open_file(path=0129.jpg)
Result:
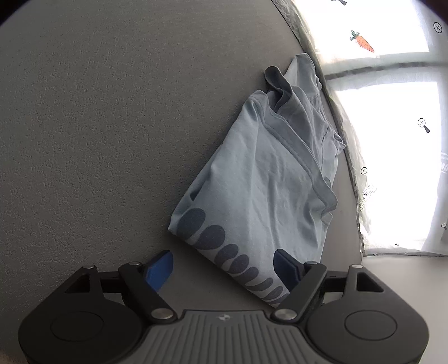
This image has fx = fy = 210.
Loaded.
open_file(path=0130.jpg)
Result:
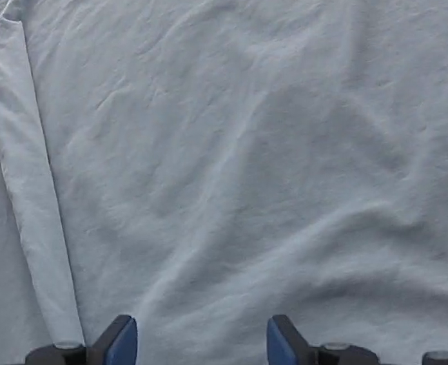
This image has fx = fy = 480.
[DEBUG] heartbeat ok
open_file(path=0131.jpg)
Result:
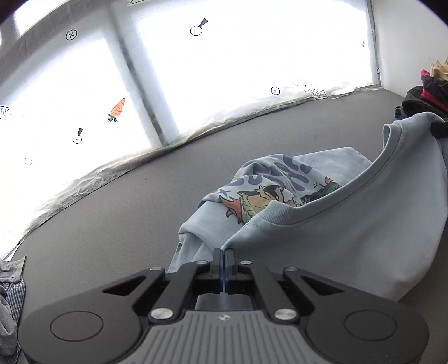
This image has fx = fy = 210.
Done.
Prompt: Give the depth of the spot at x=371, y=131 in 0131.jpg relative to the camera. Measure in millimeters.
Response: ~406 millimeters

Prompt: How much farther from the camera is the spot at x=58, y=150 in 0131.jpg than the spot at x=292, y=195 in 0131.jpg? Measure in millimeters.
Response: ~150 millimeters

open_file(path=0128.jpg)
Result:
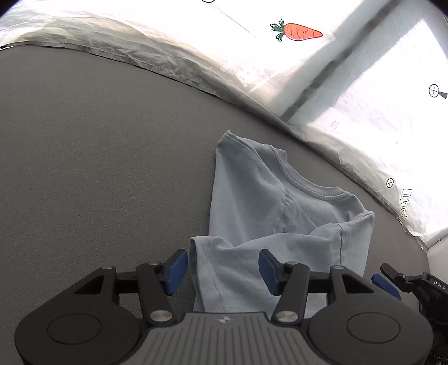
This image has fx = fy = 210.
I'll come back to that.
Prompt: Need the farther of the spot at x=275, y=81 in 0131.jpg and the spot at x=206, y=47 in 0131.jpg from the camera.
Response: the spot at x=275, y=81 in 0131.jpg

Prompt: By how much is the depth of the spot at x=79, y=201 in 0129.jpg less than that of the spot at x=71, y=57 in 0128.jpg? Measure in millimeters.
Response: 142 millimeters

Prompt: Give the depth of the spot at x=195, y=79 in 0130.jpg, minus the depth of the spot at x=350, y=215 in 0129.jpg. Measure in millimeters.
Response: -345 millimeters

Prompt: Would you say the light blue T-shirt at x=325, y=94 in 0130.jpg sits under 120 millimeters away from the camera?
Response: nope

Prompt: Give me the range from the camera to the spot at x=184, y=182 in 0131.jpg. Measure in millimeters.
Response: ~418 millimeters

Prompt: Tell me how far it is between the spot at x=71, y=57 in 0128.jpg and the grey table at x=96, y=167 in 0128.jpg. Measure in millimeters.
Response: ~255 millimeters

